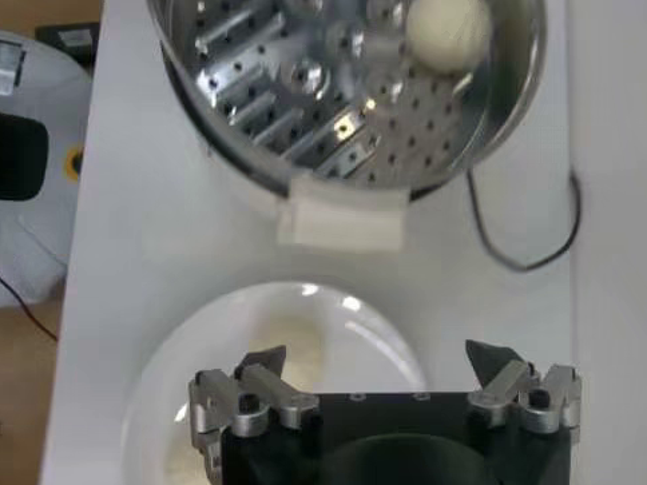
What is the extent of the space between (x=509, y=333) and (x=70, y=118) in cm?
95.9

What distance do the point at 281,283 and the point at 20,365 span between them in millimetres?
975

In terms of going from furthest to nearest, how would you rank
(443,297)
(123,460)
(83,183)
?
(443,297) → (83,183) → (123,460)

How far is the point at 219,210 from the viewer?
49.3 cm

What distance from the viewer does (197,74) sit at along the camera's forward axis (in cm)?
35.6

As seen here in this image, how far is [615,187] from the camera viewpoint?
529 millimetres

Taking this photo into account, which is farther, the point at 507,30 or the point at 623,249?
the point at 623,249

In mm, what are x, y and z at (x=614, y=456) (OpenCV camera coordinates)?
(342, 252, 483)

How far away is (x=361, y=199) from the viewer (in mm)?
311

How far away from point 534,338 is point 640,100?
0.328 m

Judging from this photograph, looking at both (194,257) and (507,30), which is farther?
(194,257)

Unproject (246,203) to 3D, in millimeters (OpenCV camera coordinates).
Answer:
(-84, -43, 499)

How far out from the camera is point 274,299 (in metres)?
0.472

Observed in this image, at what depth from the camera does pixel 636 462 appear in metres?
0.476

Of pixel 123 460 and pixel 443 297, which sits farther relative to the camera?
pixel 443 297

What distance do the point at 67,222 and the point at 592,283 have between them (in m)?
0.989

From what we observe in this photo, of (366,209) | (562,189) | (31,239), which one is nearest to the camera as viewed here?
(366,209)

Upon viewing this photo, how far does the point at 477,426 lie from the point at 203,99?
242mm

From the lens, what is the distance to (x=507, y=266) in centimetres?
53.7

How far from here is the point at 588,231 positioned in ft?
1.786

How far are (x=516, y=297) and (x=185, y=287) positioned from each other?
39.5 centimetres

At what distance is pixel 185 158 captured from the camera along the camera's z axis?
0.495m

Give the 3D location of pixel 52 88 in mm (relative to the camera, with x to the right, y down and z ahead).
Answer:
(-568, -323, 975)
